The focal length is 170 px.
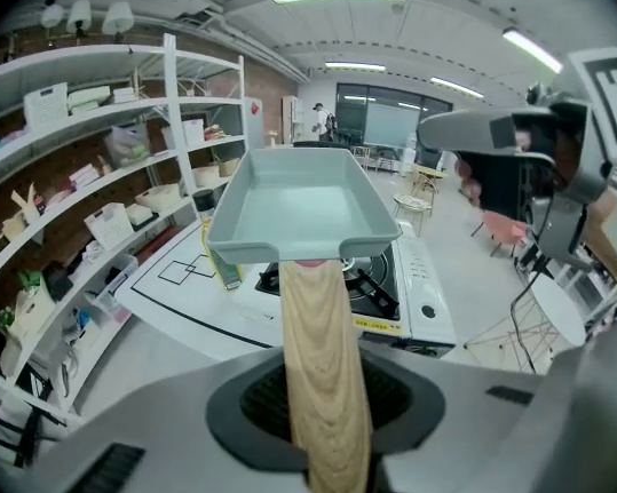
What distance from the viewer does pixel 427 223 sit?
2338 millimetres

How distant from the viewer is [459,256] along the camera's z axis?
171.6 centimetres

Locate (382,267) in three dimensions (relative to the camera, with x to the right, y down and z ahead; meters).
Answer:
(0.135, 0.037, 0.296)

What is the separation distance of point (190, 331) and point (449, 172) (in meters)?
6.263

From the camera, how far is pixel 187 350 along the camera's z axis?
0.247 meters

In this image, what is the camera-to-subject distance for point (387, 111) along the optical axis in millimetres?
4119

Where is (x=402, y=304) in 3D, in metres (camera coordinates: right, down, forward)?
(0.140, 0.086, 0.228)

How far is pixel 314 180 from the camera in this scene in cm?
19.5

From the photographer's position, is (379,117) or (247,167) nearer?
(247,167)

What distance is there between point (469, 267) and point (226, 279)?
7.966 feet

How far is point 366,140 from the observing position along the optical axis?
476.2 cm

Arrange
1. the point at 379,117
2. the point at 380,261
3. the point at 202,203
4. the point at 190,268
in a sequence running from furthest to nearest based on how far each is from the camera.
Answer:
1. the point at 379,117
2. the point at 190,268
3. the point at 380,261
4. the point at 202,203

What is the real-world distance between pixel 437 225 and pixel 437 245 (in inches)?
23.57

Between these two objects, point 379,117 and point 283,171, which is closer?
point 283,171

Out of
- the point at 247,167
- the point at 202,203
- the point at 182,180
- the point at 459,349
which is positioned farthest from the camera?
the point at 182,180

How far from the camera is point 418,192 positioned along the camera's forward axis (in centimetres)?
330.0

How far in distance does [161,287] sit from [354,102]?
6011 mm

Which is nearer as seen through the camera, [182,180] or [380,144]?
[182,180]

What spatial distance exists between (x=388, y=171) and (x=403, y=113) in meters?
1.829

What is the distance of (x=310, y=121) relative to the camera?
4552 mm

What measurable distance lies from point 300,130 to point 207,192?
5384 mm

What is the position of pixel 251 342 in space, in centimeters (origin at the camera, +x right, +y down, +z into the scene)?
(-10.0, 16.5, 26.5)

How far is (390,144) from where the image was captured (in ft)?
15.228
